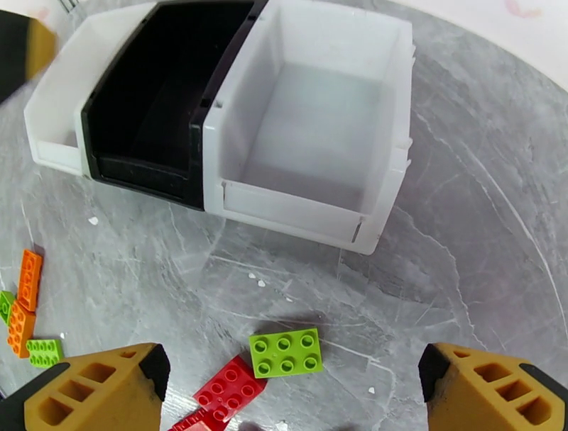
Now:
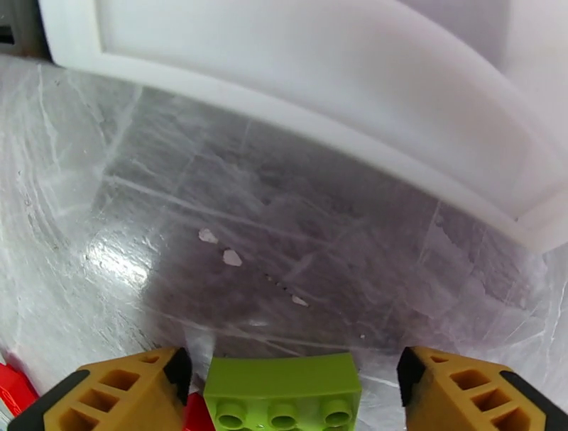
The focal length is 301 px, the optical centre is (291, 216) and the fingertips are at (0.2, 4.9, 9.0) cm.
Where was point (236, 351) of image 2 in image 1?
[264, 328]
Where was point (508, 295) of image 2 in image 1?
[401, 294]
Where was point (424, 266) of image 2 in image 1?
[340, 281]
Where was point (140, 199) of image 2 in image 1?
[225, 263]
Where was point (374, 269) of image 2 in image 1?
[317, 283]
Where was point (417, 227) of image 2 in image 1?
[332, 264]
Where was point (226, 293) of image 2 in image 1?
[259, 299]
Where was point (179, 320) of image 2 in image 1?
[239, 314]
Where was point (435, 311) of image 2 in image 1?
[354, 303]
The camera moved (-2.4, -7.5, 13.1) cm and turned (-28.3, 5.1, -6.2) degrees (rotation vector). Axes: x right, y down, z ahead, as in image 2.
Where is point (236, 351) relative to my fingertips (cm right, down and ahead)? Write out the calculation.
Same point in image 1: (264, 328)
Lens distortion: small
With the camera's turn undone = (264, 328) rotated by (28.3, -5.1, 6.2) degrees = (235, 170)
Disparity in y = 170 - 351 = -181 px
Pixels from centre = 170 - 216 = -46 px
Depth = (focal length * move down - pixels from centre * move ahead) / disparity = (301 * (-7.5) - (-46) * 13.1) / (-181) = (-2257.5 - (-602.6)) / (-181) = -1654.9 / (-181) = 9.1 cm
Right of the camera: about -1.9 cm
Down from the camera: about 4.5 cm
From the fingertips = (right, down, depth) - fingertips = (-1.9, 4.5, 9.1) - (0.2, 4.9, 9.0) = (-2.1, -0.4, 0.1) cm
Between the fingers? maybe
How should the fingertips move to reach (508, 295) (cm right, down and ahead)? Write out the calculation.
Same point in image 1: (401, 294)
Lens distortion: small
With the camera's turn undone = (401, 294) rotated by (28.3, -5.1, 6.2) degrees = (369, 152)
Disparity in y = 152 - 295 = -143 px
Pixels from centre = 152 - 216 = -64 px
Depth = (focal length * move down - pixels from centre * move ahead) / disparity = (301 * (-7.5) - (-64) * 13.1) / (-143) = (-2257.5 - (-838.4)) / (-143) = -1419.1 / (-143) = 9.9 cm
Right of the camera: about 9.4 cm
Down from the camera: about 3.5 cm
From the fingertips = (right, down, depth) - fingertips = (9.4, 3.5, 9.9) - (0.2, 4.9, 9.0) = (9.2, -1.4, 0.9) cm
Between the fingers? no
